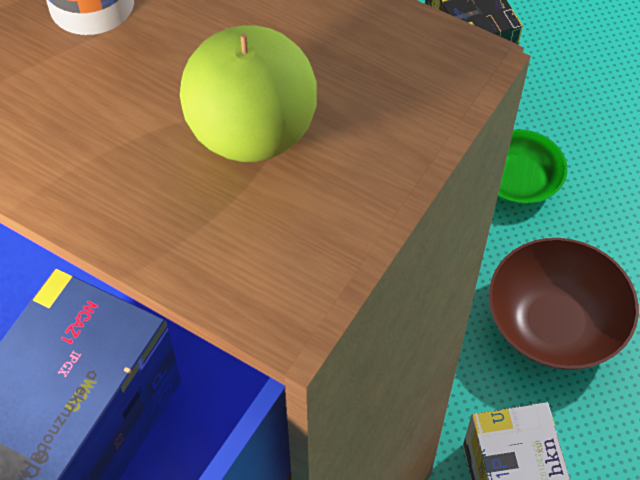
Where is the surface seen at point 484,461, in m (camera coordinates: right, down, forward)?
(0.142, 0.192, 0.960)

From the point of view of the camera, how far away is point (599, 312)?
1.11 m

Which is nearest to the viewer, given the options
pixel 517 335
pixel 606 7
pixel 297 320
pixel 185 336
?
pixel 297 320

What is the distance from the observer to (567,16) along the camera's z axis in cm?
133.2

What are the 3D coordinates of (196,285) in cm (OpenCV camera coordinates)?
(-5.2, 1.9, 47.0)

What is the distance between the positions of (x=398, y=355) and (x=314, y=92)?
0.17m

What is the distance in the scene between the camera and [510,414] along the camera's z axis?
0.98 meters

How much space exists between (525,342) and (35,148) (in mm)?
688

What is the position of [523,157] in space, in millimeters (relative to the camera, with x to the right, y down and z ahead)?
(223, -90, 1217)

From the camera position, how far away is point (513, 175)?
3.951 ft

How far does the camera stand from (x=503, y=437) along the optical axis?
3.186ft

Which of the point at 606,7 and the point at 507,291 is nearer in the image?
the point at 507,291

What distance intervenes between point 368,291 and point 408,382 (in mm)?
210

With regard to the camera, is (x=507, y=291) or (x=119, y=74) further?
(x=507, y=291)

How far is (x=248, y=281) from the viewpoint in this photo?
471 millimetres

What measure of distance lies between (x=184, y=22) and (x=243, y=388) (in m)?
0.20

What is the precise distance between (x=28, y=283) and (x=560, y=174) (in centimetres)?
70.7

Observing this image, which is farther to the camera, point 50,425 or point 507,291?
point 507,291

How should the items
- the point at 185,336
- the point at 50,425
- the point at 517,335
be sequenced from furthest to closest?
the point at 517,335 > the point at 185,336 > the point at 50,425

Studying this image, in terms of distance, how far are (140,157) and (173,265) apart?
6.0 centimetres

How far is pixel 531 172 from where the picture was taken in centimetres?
120.6

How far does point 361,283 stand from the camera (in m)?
0.47

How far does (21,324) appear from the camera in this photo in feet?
1.76
